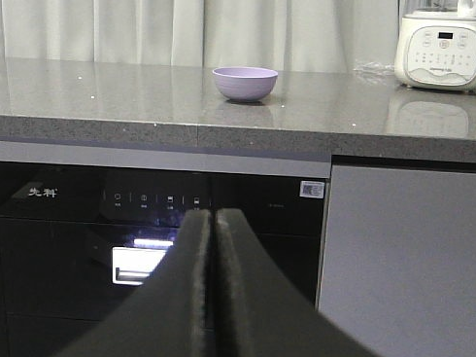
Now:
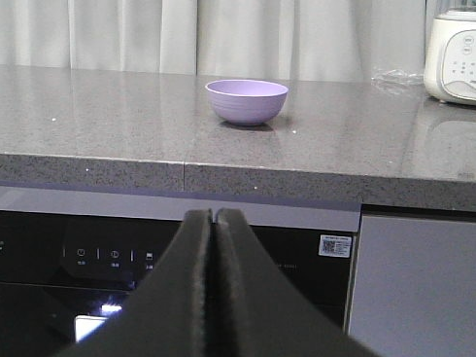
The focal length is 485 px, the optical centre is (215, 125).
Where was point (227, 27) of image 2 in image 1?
[229, 26]
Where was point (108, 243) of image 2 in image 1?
[138, 189]
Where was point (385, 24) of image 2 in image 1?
[364, 23]
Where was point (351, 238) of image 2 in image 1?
[324, 183]
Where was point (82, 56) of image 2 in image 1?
[104, 52]
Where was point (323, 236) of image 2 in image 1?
[302, 182]
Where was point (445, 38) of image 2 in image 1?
[410, 33]
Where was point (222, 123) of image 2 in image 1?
[226, 100]
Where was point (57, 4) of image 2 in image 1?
[84, 7]
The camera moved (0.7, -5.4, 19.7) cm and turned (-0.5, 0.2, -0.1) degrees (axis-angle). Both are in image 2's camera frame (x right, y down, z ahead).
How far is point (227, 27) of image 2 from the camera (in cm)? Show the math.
In image 1: (229, 26)
Lens distortion: small
With the camera's turn undone = (229, 26) rotated by (0.5, -0.2, 0.1) degrees = (228, 22)
Disparity in y = 22 - 27 = -5 px, too small to triangulate
Estimated depth ≈ 120.1 cm
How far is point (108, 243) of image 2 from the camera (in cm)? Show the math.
In image 1: (138, 189)
Lens distortion: small
With the camera's turn undone = (138, 189) rotated by (0.5, -0.2, 0.1) degrees = (136, 185)
Disparity in y = 185 - 243 = -58 px
Pixels from centre = 185 - 125 = 60 px
Depth = (focal length * move down - pixels from centre * move ahead) / disparity = (485 * (-5.4) - 60 * 19.7) / (-58) = (-2619 - 1182) / (-58) = -3801 / (-58) = 65.5 cm
